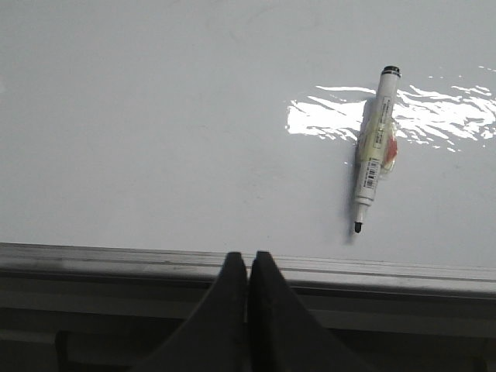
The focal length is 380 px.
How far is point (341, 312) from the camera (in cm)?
30.1
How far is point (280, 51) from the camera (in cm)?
34.7
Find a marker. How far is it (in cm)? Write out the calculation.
Location: (373, 151)
Opposite edges: (358, 232), (387, 67)
Size in the image = √((387 − 358)² + (232 − 67)²) = 168 px
True size ≈ 13.3 cm
Distance = focal length × true size / size in the image = 380 × 13.3 / 168 = 30.1 cm
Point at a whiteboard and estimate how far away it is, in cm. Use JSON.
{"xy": [155, 132], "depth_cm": 32.1}
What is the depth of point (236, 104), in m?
0.330
